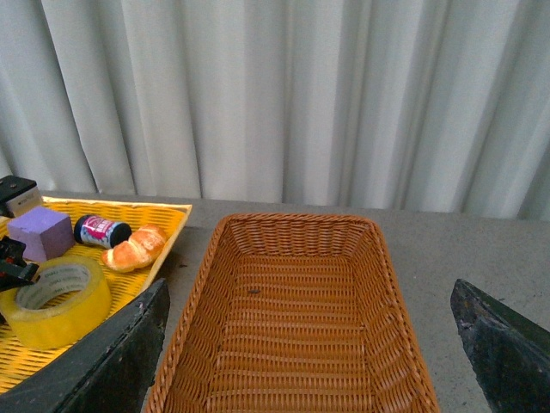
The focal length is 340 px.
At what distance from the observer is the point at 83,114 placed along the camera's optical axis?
621 mm

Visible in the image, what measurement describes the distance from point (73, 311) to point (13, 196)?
14.1 cm

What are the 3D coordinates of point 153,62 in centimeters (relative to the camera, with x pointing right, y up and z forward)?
(-20.3, 24.7, 56.7)

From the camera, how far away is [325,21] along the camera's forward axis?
54.1cm

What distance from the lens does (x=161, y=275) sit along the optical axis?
0.51m

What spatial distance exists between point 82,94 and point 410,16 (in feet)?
1.85

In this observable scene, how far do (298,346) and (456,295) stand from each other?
1.064ft

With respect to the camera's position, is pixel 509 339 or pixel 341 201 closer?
pixel 509 339

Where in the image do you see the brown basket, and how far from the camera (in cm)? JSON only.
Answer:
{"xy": [292, 344], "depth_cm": 39.5}

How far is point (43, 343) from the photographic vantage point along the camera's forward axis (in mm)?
384

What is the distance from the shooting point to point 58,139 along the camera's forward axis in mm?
669

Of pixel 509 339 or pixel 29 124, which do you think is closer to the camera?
pixel 509 339

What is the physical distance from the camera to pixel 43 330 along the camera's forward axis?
374 millimetres

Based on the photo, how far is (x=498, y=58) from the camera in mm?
532

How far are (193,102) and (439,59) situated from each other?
1.458 feet

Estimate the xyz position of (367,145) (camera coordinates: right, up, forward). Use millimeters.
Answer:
(178, 126, 663)

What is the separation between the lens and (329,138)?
0.63 meters

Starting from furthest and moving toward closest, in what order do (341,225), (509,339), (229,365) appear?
(341,225)
(229,365)
(509,339)
